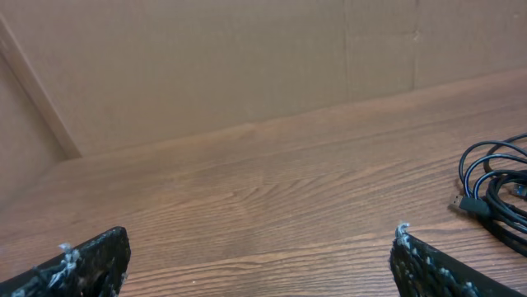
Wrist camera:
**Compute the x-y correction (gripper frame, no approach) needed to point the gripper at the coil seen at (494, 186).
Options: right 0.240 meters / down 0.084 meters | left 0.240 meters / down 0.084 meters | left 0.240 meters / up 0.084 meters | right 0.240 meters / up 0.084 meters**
right 0.240 meters / down 0.084 meters

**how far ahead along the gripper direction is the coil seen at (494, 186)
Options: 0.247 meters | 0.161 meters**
0.161 meters

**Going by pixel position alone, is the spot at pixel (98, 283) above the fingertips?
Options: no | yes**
no

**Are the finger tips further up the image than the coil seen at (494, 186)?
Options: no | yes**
no

